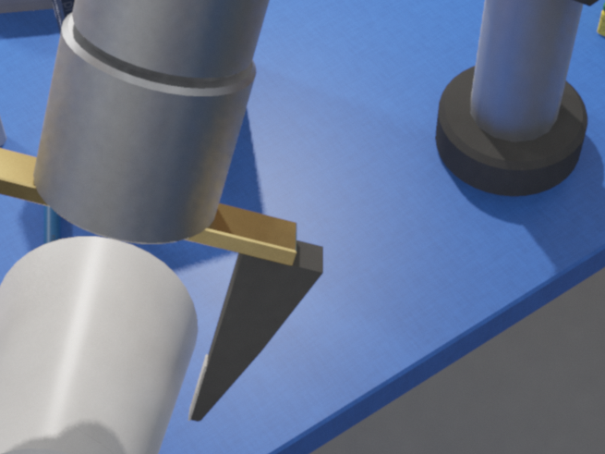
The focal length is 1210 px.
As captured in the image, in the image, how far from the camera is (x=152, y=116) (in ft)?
1.10

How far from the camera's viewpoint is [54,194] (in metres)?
0.36

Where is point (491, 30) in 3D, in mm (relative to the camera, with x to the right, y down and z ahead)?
(114, -119, 733)

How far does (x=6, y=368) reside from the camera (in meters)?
0.40

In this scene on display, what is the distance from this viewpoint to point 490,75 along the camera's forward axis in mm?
758

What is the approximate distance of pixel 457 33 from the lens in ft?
2.96

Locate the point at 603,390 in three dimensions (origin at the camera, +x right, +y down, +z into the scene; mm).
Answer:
(438, 238, 1773)

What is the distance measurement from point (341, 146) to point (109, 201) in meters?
0.50

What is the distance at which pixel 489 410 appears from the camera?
175.5 centimetres

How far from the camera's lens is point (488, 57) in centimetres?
75.1

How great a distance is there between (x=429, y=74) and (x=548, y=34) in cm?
17.0

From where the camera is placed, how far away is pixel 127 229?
0.35 meters

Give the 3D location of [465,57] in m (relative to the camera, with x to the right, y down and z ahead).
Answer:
(0.119, -0.123, 0.887)

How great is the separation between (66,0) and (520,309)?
340 millimetres

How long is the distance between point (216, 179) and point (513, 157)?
17.83 inches

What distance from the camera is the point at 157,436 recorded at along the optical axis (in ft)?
1.34
